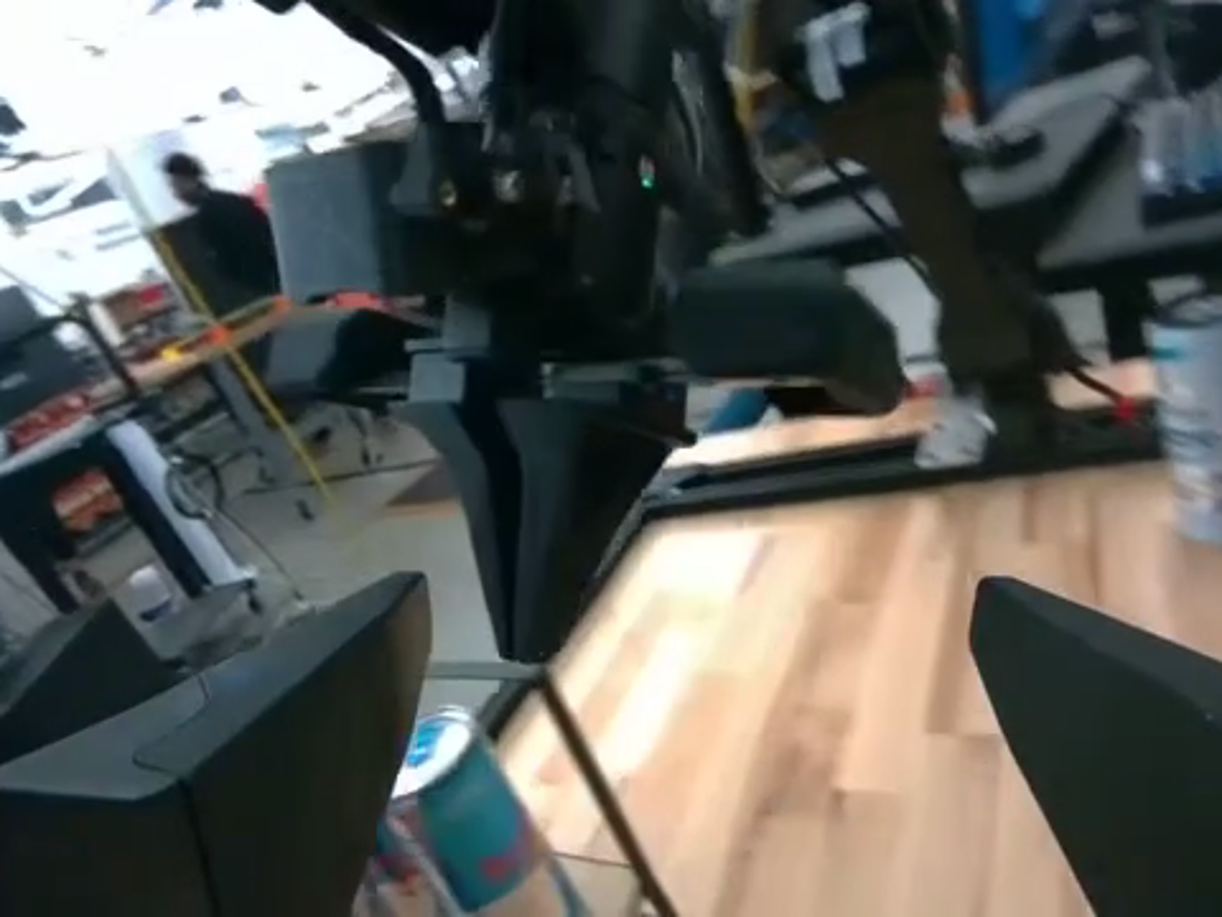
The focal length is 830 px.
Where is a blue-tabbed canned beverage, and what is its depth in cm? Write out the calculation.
Pixel: (459, 813)
Edge pixels: (433, 861), (522, 807)
Size in pixels = sqrt((522 - 433)^2 + (861 - 807)^2) = 104 px
Physical size: about 4.2 cm
Depth = focal length * physical size / size in pixels = 830 * 4.2 / 104 = 33.5 cm
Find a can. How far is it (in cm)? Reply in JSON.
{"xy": [1207, 332], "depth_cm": 46.1}
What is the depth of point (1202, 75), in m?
1.26
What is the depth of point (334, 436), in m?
5.11
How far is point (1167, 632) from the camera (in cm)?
48.1
